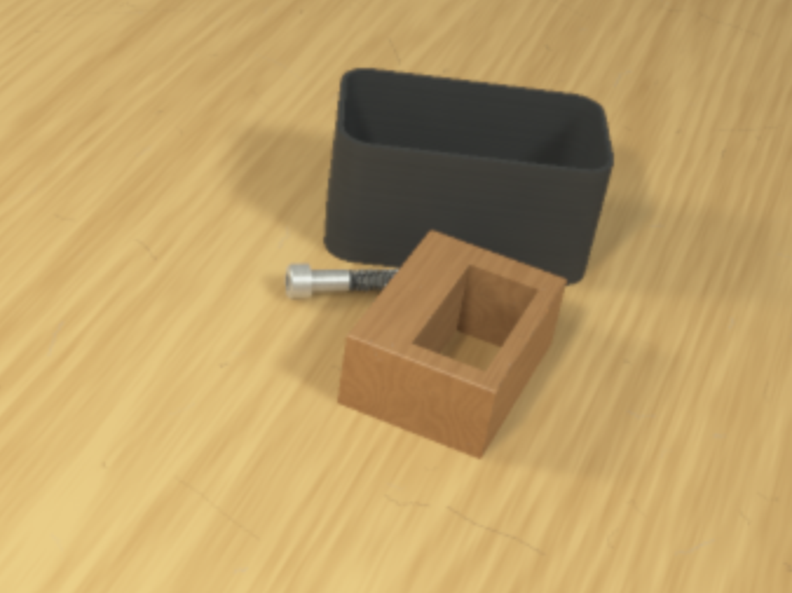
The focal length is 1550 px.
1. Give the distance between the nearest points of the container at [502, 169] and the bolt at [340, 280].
1.1 cm.
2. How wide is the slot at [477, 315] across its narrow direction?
2.5 cm.
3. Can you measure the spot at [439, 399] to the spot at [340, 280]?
7.6 cm.
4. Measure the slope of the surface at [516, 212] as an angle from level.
90°.
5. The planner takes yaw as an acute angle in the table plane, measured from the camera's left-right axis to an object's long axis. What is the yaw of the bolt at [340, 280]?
12°.
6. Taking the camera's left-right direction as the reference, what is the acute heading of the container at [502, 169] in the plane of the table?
0°.
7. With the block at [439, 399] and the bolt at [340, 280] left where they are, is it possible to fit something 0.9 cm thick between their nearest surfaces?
No.
